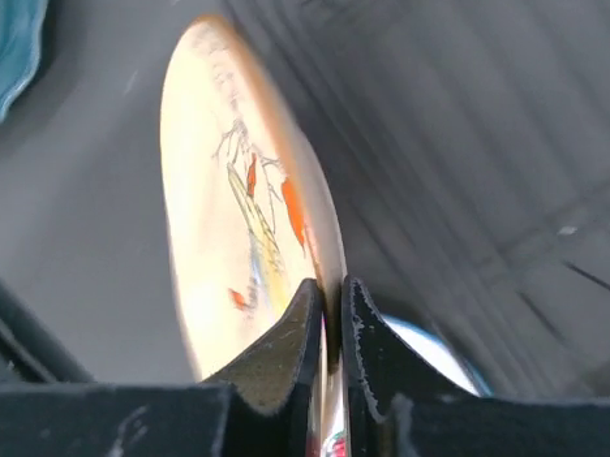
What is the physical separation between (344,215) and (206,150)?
142 millimetres

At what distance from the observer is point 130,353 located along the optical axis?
35.9 cm

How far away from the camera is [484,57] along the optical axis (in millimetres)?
287

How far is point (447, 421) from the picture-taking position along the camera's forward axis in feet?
0.106

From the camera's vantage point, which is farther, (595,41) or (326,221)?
(595,41)

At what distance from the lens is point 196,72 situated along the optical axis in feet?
0.616

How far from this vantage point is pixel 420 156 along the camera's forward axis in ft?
0.991

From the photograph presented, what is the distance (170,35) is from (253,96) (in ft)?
0.628

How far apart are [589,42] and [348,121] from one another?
145mm

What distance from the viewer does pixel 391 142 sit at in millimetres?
304

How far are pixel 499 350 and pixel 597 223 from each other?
3.82 inches

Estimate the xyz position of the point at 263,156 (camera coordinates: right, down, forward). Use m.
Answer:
(-0.013, -0.022, 0.161)

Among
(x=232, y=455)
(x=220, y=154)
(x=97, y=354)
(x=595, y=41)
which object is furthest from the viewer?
(x=97, y=354)

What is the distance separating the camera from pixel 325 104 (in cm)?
30.9

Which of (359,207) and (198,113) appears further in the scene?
(359,207)

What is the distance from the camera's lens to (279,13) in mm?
307

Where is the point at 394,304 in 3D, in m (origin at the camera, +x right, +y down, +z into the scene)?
(0.056, 0.047, 0.318)

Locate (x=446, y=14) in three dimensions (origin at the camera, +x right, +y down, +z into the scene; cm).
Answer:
(8.2, -12.4, 28.8)

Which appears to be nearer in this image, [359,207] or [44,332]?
[359,207]

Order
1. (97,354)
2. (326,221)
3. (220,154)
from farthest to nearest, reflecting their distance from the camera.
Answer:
1. (97,354)
2. (220,154)
3. (326,221)

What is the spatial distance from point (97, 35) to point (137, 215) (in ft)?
0.383

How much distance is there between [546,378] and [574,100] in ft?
0.554

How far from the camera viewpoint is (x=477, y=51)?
0.942ft
